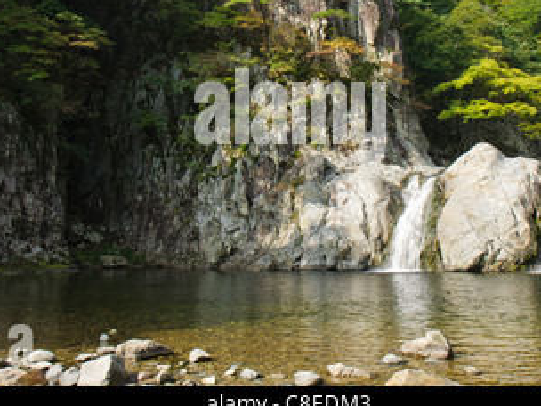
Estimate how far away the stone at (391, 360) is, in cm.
644.1
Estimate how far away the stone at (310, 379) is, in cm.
563.7
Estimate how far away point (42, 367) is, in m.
6.105
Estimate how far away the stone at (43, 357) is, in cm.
653.5
